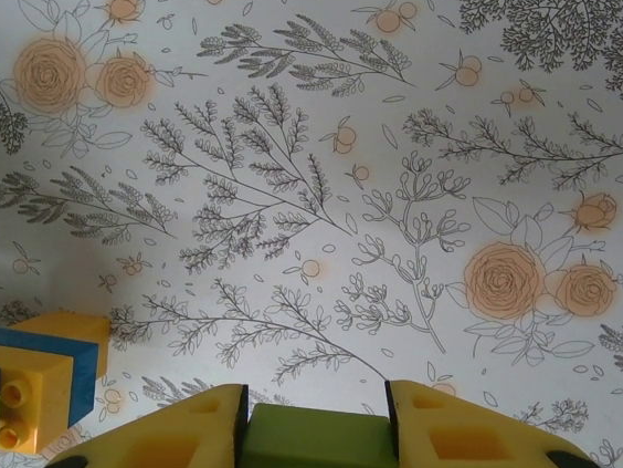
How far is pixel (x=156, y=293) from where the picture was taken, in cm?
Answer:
Approx. 23.0 centimeters
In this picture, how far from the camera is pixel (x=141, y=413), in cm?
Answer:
Approx. 23.3 centimeters
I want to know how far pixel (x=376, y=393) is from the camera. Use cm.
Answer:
Approx. 22.4 centimeters
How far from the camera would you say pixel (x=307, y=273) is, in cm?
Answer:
Approx. 22.4 centimeters
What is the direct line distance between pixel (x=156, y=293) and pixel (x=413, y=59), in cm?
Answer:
Approx. 18.0 centimeters
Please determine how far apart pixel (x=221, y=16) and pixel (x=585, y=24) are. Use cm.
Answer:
Approx. 18.1 centimeters
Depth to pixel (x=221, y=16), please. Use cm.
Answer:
Approx. 22.1 centimeters
